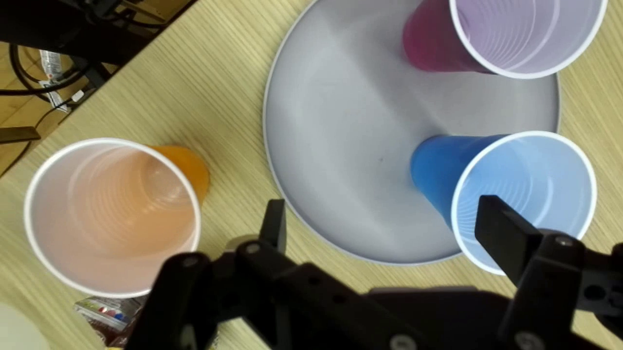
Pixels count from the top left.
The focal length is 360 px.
How much distance separates the camera from the point at (x=340, y=163), in centimeters? Number only.
32.4
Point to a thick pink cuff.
No thick pink cuff in this image
Are the camera and the blue cup at (x=435, y=170) separated by more than 10 cm?
Yes
